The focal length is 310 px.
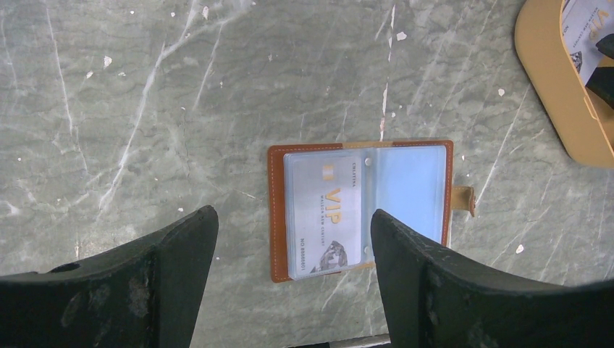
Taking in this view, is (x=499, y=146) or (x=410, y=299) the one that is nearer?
(x=410, y=299)

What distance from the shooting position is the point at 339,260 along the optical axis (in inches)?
9.51

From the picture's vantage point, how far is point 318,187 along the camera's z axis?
0.228 m

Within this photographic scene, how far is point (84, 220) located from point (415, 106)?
0.833 feet

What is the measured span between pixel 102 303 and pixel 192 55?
0.575 ft

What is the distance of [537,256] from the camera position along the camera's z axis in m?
0.325

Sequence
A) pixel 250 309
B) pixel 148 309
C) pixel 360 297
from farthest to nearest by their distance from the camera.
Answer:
1. pixel 360 297
2. pixel 250 309
3. pixel 148 309

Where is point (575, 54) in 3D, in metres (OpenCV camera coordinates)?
(0.223, -0.100, 0.257)

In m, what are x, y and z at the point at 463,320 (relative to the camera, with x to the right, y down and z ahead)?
(0.032, 0.029, 0.062)

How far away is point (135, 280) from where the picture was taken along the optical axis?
0.077m

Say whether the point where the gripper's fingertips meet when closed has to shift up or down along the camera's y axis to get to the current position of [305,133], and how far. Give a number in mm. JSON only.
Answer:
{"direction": "up", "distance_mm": 49}

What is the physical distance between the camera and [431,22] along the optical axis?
0.248m

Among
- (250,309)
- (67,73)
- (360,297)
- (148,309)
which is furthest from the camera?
(360,297)

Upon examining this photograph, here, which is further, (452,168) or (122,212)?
(452,168)

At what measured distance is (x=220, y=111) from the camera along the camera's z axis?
21.2 cm

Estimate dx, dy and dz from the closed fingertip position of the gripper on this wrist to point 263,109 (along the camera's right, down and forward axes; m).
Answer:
(-0.024, -0.064, 0.071)

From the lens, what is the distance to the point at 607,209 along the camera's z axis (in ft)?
1.135

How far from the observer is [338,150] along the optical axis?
23.2 centimetres

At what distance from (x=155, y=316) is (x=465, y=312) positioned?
80 millimetres

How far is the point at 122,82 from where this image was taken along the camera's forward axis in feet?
0.633

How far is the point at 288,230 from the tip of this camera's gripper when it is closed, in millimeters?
83

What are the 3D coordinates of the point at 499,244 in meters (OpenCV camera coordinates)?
(0.191, 0.068, 0.306)

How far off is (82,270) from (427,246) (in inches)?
3.67

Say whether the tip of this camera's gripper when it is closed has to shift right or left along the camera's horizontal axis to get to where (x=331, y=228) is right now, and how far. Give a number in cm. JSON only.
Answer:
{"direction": "right", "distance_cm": 2.5}

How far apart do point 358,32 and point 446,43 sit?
8.0 cm

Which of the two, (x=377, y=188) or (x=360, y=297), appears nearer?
(x=377, y=188)

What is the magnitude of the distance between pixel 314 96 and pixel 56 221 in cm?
18.8
